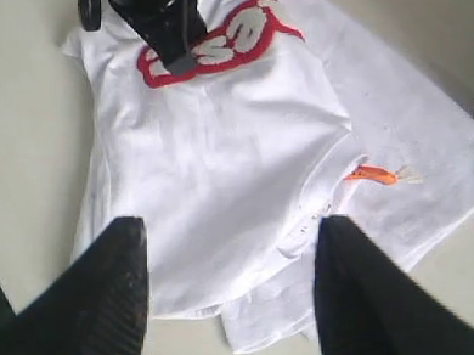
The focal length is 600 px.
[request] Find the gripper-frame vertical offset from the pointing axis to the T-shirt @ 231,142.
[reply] down: 12.7 cm
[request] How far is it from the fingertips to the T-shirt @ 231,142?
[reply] about 34.6 cm
